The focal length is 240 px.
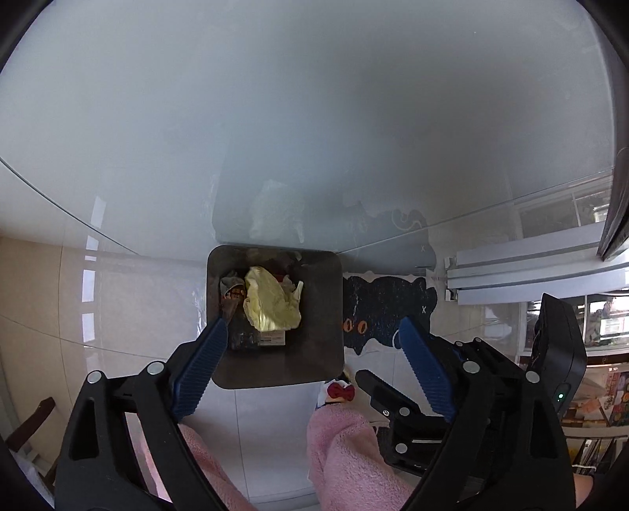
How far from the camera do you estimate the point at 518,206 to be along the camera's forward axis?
14.6 cm

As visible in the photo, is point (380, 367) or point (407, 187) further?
point (380, 367)

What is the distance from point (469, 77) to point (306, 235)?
0.23 meters

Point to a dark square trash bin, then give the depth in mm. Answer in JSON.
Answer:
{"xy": [322, 315], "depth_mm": 403}

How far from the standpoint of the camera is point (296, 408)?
2.163ft

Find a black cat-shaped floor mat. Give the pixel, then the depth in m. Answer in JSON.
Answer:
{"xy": [389, 315], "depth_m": 0.853}

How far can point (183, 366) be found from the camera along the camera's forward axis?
2.92 inches

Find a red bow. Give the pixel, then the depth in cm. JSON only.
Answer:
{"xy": [341, 391], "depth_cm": 65.2}

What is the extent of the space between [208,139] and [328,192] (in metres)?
0.09

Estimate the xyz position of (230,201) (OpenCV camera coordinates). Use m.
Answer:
(-0.062, -0.038, 0.169)

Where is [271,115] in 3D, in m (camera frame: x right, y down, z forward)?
(-0.016, -0.053, 0.081)

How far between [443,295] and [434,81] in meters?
1.14

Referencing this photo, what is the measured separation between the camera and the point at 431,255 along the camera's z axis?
403mm

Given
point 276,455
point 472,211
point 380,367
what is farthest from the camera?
point 380,367

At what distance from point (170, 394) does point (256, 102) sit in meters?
0.11

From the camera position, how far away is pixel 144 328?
0.52 m

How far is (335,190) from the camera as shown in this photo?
0.15m

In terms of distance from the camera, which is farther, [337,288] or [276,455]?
[276,455]

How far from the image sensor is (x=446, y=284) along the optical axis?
102.7 centimetres

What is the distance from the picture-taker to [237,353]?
0.41 m

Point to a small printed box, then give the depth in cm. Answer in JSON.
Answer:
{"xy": [271, 338], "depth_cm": 46.6}

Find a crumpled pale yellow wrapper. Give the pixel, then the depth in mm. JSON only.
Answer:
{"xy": [271, 303], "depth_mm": 378}
